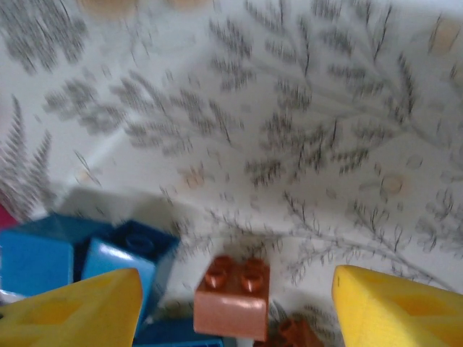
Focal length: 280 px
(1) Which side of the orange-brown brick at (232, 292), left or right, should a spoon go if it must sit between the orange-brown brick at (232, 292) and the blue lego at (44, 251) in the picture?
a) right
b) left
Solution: b
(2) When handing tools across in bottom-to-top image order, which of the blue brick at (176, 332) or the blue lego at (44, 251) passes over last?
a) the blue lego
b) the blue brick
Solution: a
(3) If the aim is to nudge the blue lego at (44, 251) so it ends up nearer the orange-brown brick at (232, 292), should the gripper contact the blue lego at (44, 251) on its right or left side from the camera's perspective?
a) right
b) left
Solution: b
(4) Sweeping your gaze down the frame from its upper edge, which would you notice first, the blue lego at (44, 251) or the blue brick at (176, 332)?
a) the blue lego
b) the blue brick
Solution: a
